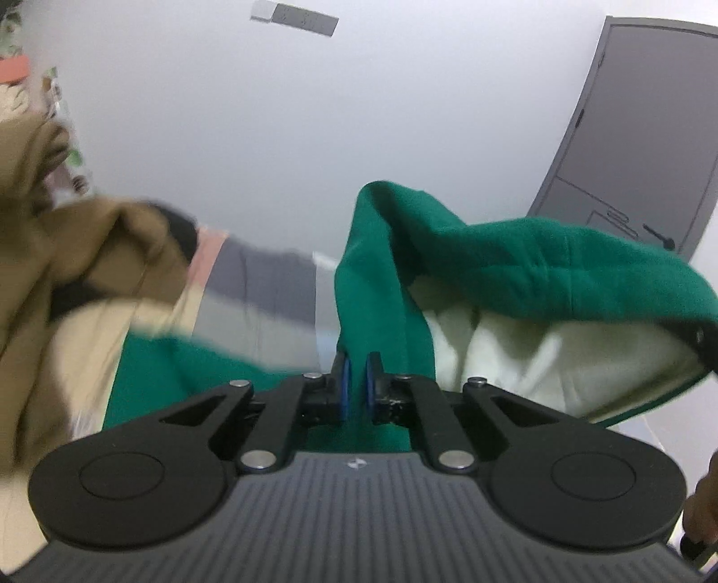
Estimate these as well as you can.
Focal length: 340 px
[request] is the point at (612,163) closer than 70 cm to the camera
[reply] No.
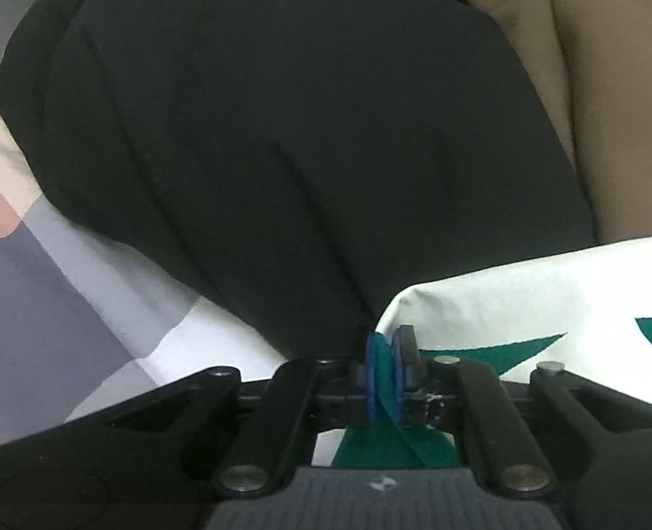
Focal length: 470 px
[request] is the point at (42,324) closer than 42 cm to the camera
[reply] Yes.
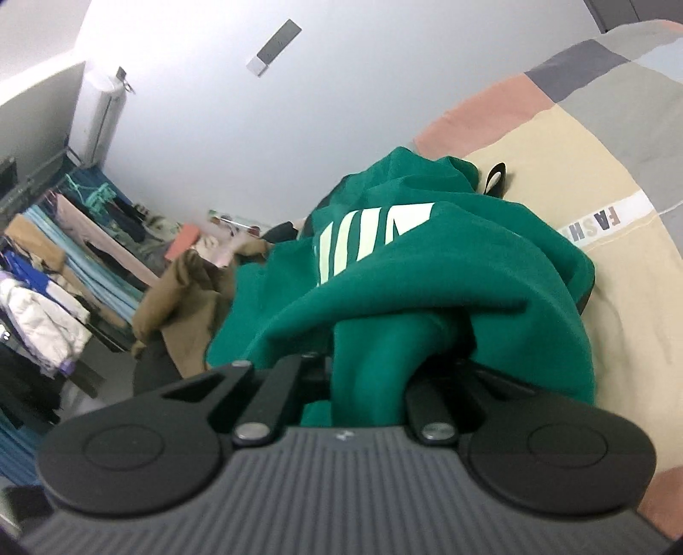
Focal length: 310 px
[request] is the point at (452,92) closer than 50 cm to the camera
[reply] No.
